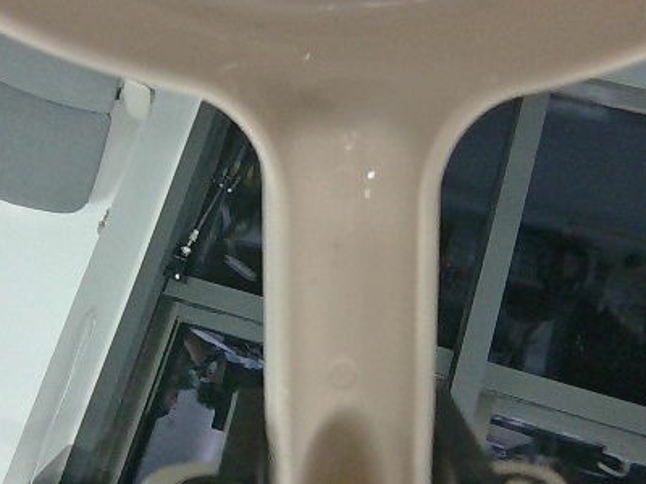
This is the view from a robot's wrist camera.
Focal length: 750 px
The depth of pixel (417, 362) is 13.0 cm.
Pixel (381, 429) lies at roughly 12.8 cm from the camera.
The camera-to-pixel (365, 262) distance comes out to 13.1 cm.
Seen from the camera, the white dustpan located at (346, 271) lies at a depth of 13.0 cm.
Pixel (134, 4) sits 15.5 cm from the camera.
